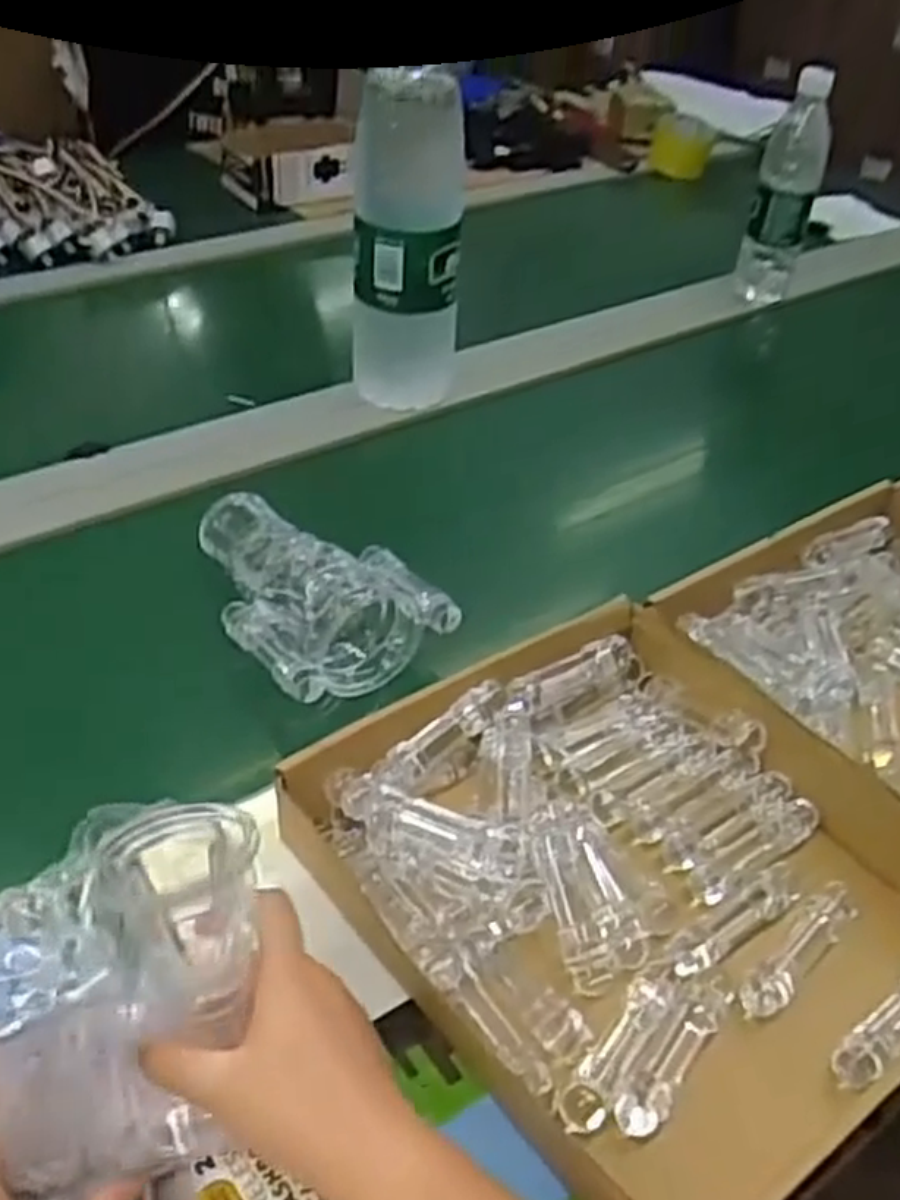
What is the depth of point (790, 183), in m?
1.141
